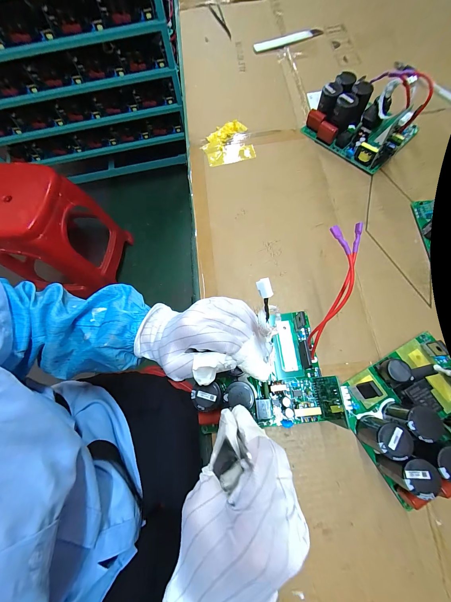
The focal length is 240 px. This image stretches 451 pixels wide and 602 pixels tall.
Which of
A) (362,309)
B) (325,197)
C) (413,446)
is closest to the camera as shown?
(413,446)

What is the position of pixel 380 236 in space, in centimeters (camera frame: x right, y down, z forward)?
(21.5, -9.0, 33.6)

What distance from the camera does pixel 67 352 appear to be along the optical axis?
11.60 inches

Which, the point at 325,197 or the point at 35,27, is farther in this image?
the point at 35,27

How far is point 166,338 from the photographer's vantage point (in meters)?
0.244

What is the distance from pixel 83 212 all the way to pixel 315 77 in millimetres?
986

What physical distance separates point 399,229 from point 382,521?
1.118 feet

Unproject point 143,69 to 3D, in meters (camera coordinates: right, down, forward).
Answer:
(-0.298, -0.841, 0.879)

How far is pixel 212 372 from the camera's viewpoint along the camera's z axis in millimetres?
219

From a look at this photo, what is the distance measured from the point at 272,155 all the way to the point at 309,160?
5.8 centimetres

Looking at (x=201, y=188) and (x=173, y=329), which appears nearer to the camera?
(x=173, y=329)

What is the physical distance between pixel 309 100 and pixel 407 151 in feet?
0.631

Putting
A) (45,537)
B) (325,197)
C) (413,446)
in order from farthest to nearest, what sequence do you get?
(325,197) → (413,446) → (45,537)

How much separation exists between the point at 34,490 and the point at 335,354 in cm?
30.1

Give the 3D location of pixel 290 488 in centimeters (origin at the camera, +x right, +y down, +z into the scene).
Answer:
(4.1, 11.9, 15.3)

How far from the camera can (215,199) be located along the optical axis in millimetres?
367

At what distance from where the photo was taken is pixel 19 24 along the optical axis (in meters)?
0.731

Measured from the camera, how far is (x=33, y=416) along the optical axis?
0.199 meters

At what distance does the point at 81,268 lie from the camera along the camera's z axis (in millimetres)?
929

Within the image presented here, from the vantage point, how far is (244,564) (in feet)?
0.416

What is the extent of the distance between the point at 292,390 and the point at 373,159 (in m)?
0.349

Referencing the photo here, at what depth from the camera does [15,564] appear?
0.489 feet

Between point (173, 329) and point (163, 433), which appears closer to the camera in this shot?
point (173, 329)
